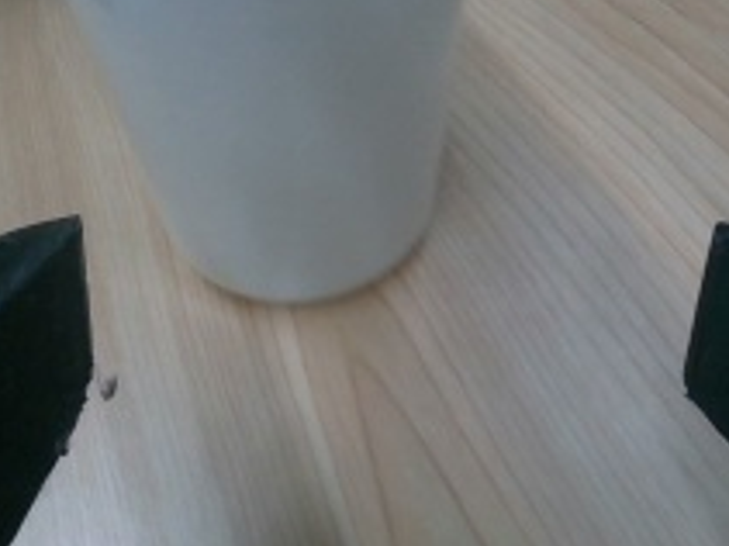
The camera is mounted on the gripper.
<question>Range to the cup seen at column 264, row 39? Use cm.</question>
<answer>10.2 cm.</answer>
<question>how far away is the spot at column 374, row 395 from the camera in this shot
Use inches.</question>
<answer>6.2 in.</answer>
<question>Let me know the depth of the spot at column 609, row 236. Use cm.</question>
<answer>17.9 cm.</answer>
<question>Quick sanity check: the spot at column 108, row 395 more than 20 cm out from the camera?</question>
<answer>No.</answer>
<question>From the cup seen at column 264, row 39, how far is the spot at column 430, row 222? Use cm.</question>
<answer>8.7 cm.</answer>
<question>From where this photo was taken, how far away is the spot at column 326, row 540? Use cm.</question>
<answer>14.2 cm.</answer>
